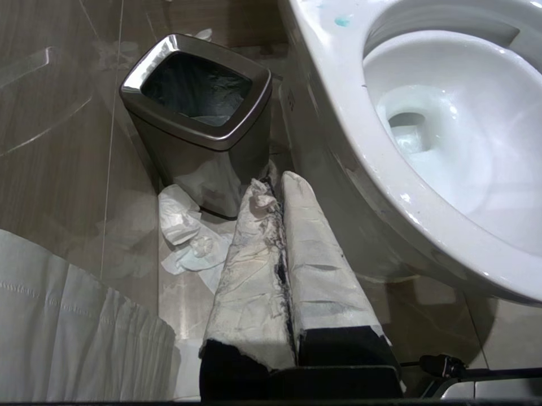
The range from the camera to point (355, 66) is 454 millimeters.
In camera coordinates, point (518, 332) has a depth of 682 millimeters.
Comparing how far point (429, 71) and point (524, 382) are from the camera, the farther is point (429, 71).
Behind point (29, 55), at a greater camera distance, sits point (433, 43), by 205 millimeters.
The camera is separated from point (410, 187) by 382 millimeters.
